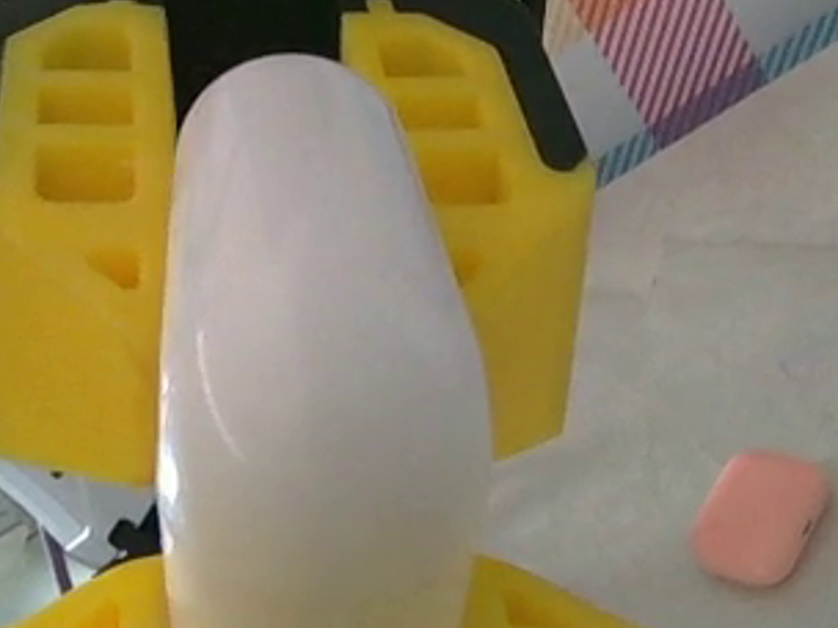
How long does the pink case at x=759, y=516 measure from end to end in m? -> 0.062
